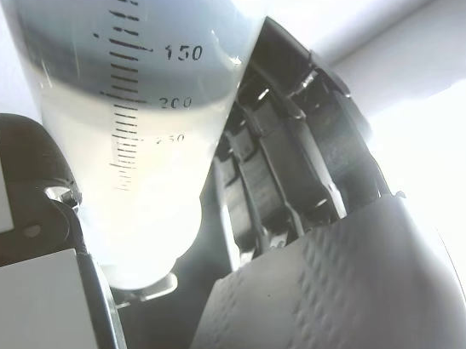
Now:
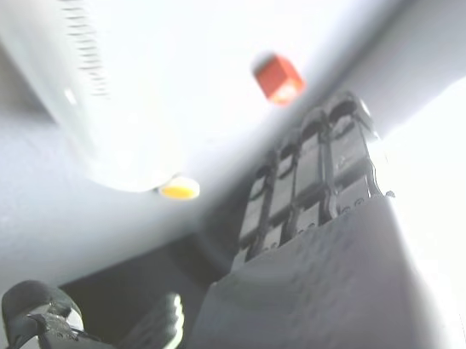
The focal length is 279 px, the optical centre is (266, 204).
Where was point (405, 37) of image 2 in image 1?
[388, 51]
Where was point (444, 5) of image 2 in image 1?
[424, 36]
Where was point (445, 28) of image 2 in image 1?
[419, 54]
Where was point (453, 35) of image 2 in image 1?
[423, 62]
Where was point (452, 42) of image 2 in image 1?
[420, 67]
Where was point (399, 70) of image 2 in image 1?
[374, 76]
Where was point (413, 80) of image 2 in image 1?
[382, 88]
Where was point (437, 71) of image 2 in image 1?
[402, 87]
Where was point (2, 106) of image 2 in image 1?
out of view
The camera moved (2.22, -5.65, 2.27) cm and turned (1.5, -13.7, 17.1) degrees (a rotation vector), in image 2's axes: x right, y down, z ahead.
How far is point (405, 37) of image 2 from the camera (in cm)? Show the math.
Same point in image 1: (388, 51)
Lens distortion: small
With the camera's turn undone = (388, 51) rotated by (-1.5, 13.7, -17.1) degrees = (416, 0)
Parallax in y = 0 - 37 = -37 px
Pixels from centre = 0 - 204 = -204 px
Depth = (focal length * move down - pixels from centre * move ahead) / parallax = (279 * (-5.65) - (-204) * 2.27) / (-37) = (-1576.35 - (-463.08)) / (-37) = -1113.27 / (-37) = 30.1 cm
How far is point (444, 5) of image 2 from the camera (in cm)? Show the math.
Same point in image 1: (424, 36)
Lens distortion: small
With the camera's turn undone = (424, 36) rotated by (-1.5, 13.7, -17.1) degrees = (453, -35)
Parallax in y = -35 - 5 = -40 px
Pixels from centre = -35 - 204 = -239 px
Depth = (focal length * move down - pixels from centre * move ahead) / parallax = (279 * (-5.65) - (-239) * 2.27) / (-40) = (-1576.35 - (-542.53)) / (-40) = -1033.82 / (-40) = 25.8 cm
